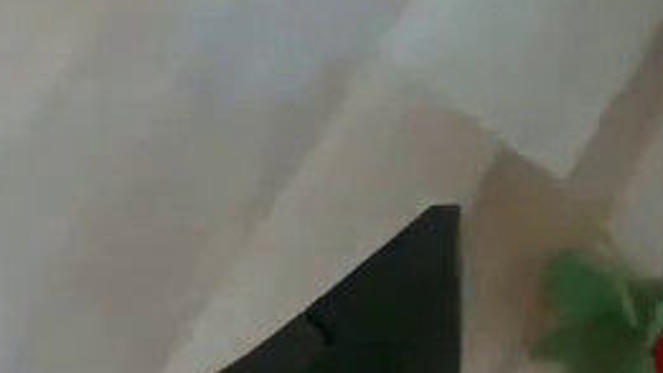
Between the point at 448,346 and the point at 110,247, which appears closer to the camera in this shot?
the point at 448,346

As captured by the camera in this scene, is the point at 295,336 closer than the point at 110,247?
Yes

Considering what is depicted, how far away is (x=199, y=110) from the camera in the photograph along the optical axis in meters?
0.174

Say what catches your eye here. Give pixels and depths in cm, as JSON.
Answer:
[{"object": "small red plastic strawberry", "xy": [626, 366], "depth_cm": 14.6}]

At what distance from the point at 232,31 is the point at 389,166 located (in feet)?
0.136

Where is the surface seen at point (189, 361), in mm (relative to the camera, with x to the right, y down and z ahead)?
(-26, 33, 173)

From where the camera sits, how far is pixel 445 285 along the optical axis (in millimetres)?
83

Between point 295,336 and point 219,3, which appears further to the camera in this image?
point 219,3

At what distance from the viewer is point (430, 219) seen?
100mm

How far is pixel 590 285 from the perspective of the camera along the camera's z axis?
15.2 cm

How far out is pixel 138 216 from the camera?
6.99 inches

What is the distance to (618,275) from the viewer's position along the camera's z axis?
153 millimetres

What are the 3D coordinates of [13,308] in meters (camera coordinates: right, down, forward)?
(-0.060, 0.023, 0.182)

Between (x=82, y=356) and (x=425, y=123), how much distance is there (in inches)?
3.28

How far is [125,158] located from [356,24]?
0.055 meters

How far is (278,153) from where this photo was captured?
160mm

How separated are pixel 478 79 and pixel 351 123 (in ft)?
0.083

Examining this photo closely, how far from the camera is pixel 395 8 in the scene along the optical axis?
6.14 inches
